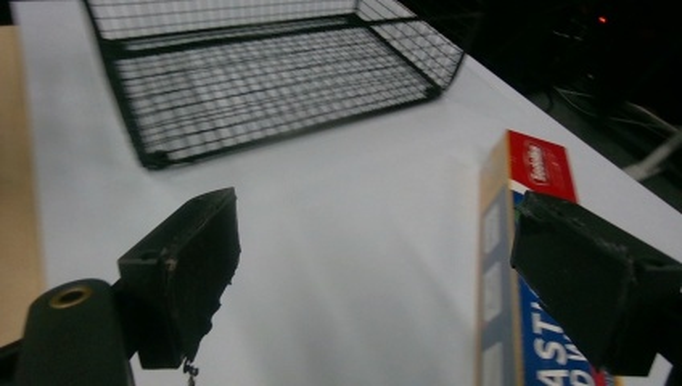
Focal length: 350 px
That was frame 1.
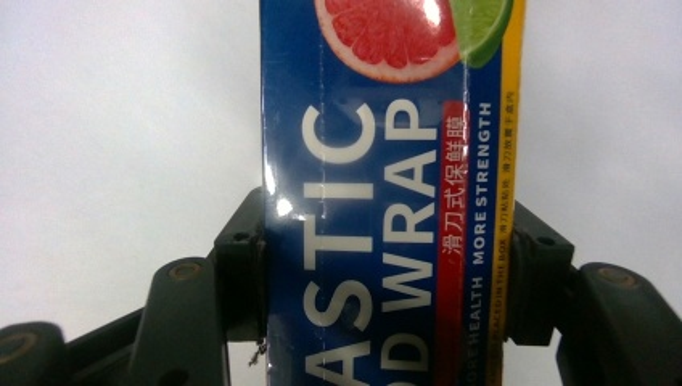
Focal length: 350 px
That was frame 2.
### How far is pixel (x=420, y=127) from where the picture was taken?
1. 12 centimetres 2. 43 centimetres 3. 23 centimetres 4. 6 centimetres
4

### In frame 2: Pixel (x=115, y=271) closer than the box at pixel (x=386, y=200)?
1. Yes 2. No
2

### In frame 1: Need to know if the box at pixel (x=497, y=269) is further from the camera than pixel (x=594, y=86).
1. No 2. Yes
1

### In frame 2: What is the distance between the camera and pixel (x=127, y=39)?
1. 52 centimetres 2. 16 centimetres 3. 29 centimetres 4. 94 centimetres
2

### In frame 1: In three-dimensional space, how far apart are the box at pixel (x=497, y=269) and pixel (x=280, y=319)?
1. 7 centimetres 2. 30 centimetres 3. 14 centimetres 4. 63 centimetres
3

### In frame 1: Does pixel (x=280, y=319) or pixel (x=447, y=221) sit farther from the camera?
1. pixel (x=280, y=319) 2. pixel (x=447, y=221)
2

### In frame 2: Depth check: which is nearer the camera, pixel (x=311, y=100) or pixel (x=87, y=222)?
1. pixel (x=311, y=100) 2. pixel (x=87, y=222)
1

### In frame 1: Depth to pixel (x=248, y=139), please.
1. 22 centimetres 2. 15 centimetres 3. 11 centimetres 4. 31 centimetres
4

